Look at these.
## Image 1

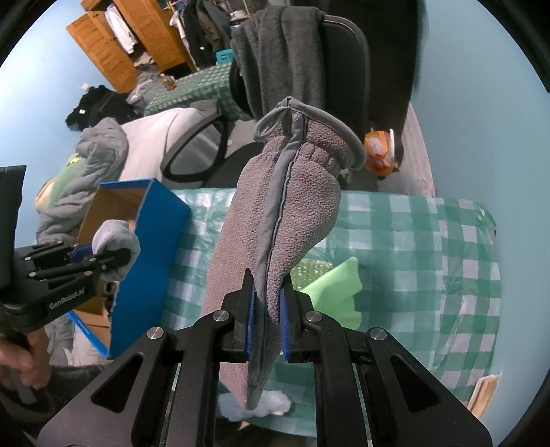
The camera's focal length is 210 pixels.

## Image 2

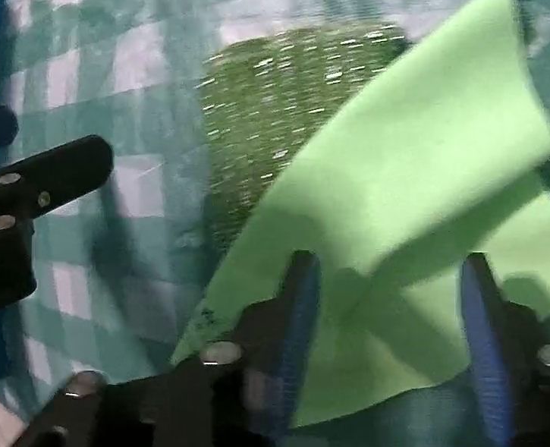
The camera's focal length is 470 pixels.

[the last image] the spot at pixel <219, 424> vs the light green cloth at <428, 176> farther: The light green cloth at <428, 176>.
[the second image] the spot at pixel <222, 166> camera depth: 192 millimetres.
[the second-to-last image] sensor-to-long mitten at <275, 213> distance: 113 millimetres.
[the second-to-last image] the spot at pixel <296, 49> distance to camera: 366 millimetres.
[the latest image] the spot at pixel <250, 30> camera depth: 180 millimetres.
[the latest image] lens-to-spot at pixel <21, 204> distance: 133 millimetres.
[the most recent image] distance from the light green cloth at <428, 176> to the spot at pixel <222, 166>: 87 millimetres.
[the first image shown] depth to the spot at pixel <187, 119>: 1086 millimetres.
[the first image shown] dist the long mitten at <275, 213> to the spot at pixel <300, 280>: 191 millimetres.
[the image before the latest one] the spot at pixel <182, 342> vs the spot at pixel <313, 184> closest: The spot at pixel <182, 342>.
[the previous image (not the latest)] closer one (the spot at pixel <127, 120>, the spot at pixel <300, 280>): The spot at pixel <300, 280>.
